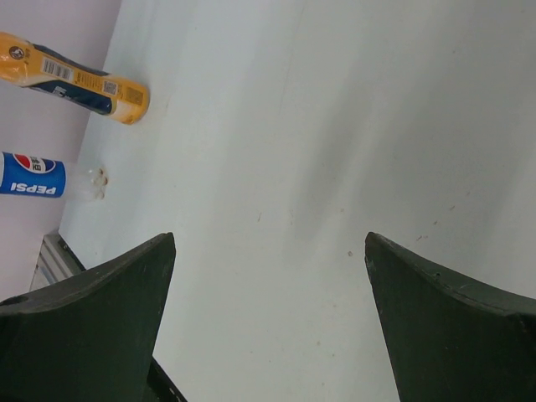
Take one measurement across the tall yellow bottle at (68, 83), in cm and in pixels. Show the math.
Actual size ≈ 4.7 cm
Edges: (64, 97), (76, 63)
Size in the image = sqrt((76 - 64)^2 + (97 - 63)^2) = 36 px
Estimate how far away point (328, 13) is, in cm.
31.6
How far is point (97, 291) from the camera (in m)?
0.085
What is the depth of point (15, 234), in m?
0.660
